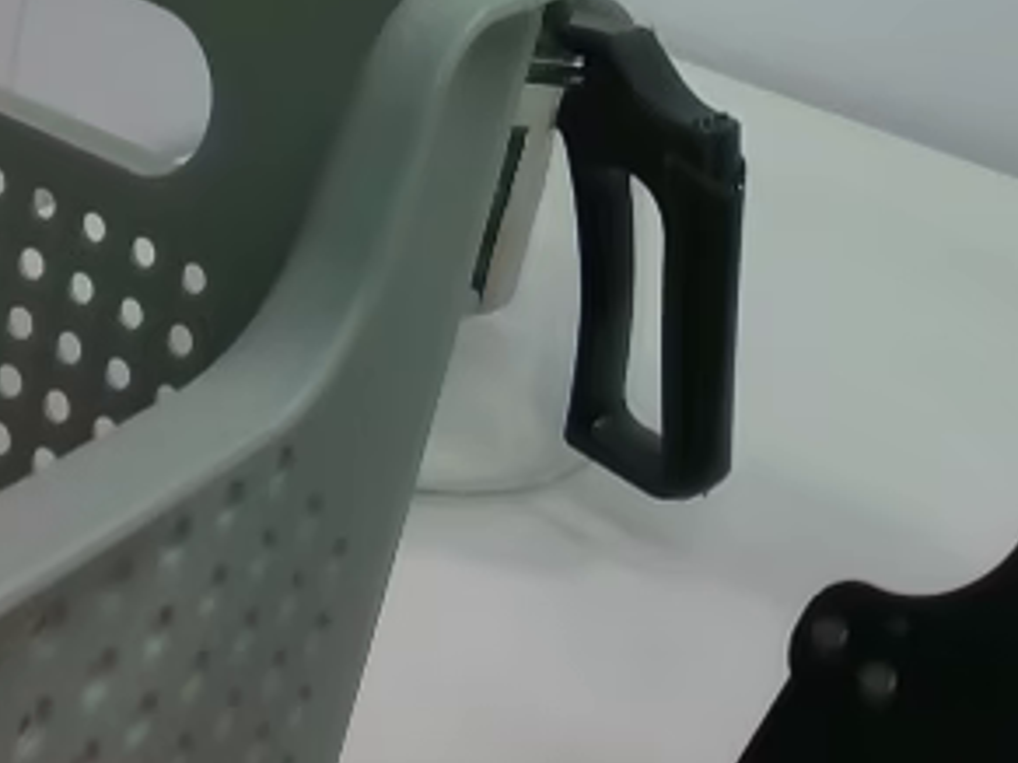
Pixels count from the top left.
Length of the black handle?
0.109 metres

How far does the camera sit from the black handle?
0.477 metres

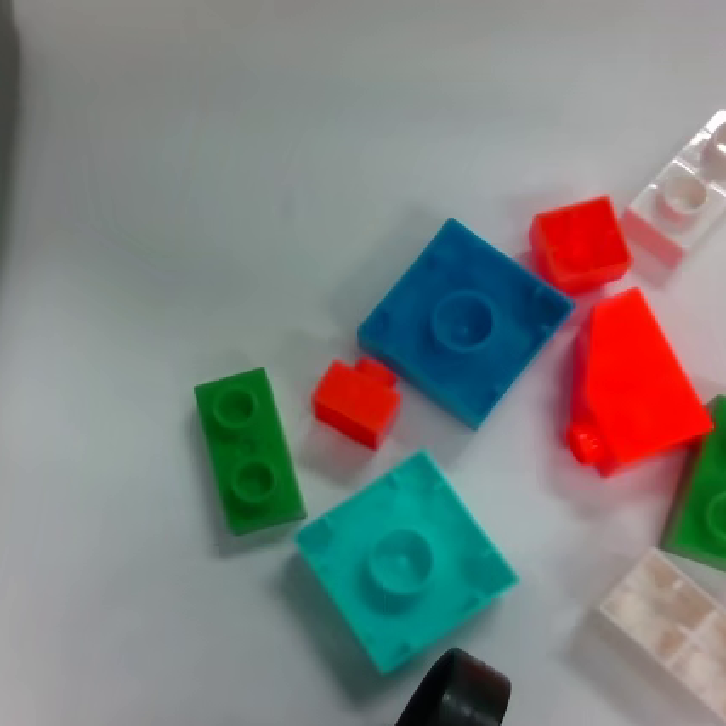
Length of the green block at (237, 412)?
0.031 metres

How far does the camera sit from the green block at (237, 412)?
0.212 metres

